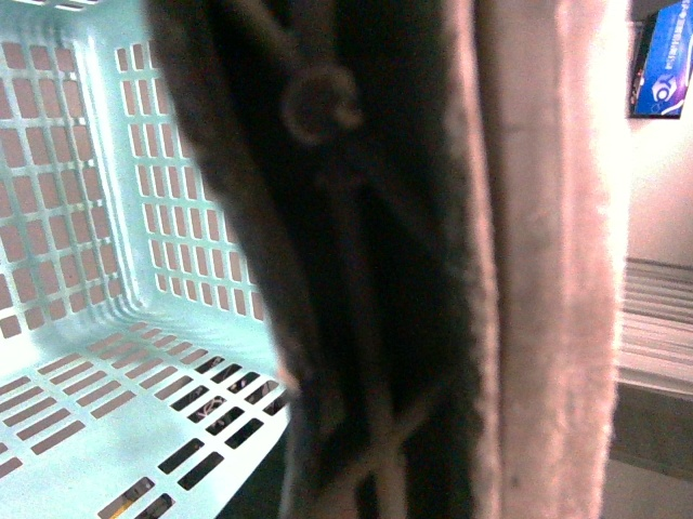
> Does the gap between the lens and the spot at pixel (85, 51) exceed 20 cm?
yes
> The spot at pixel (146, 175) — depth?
It's roughly 28.8 cm from the lens.
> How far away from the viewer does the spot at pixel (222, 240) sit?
The depth is 29.2 cm.
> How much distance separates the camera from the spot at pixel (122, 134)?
That's 28.8 cm.
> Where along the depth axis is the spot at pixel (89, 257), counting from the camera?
About 30.1 cm.
